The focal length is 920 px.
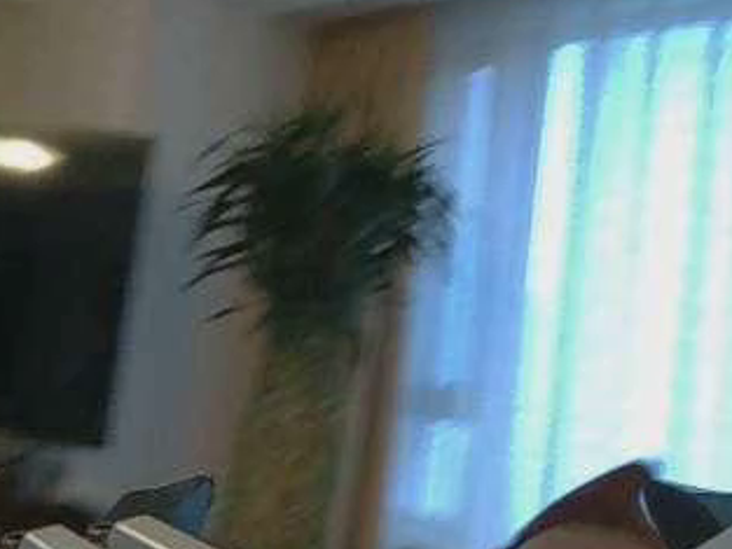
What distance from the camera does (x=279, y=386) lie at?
7.908ft

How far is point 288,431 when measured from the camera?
93.32 inches

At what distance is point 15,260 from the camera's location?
2.605 m

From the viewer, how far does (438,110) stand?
10.547 feet

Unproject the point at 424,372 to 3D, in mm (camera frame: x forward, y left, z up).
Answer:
(3071, -199, -331)

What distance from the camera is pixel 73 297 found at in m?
2.642

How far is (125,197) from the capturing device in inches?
106.47

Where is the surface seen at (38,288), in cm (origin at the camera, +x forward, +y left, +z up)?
(261.6, 92.8, -4.0)

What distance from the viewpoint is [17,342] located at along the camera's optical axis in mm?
2593

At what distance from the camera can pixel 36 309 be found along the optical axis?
2611 mm

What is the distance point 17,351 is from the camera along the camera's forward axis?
259.2 centimetres
